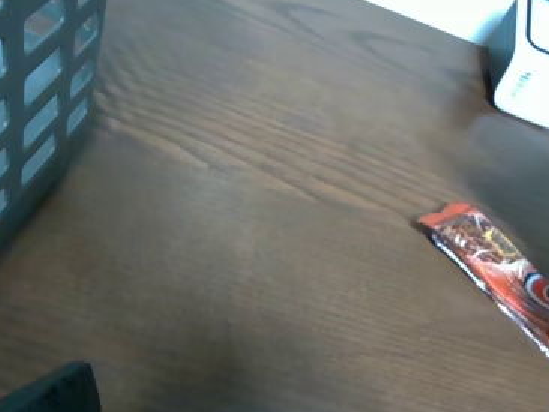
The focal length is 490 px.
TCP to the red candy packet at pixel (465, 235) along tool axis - 23.1 centimeters
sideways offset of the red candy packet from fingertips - right by 9.7 centimeters
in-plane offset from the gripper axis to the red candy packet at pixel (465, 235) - right by 9.7 centimeters; down by 8.8 centimeters
